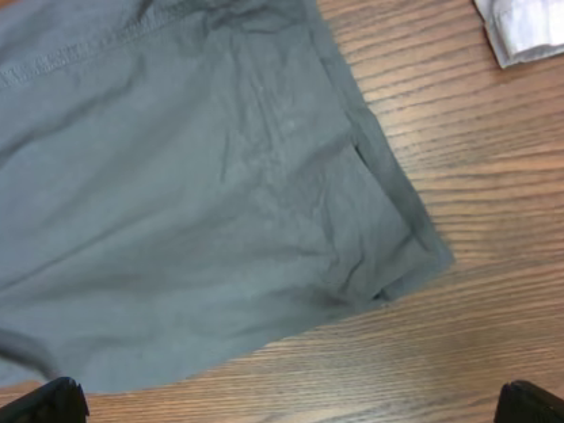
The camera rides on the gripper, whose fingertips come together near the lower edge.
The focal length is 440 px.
[request] Quick one: is the grey shorts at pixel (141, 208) leftward of the tool tip? Yes or no?
[reply] yes
[request] How far do I shift left or right to line up with the beige garment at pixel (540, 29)?
[reply] 5.9 inches right
[request] In the direction the gripper is pointing, how far off is the beige garment?
[reply] 8.7 inches
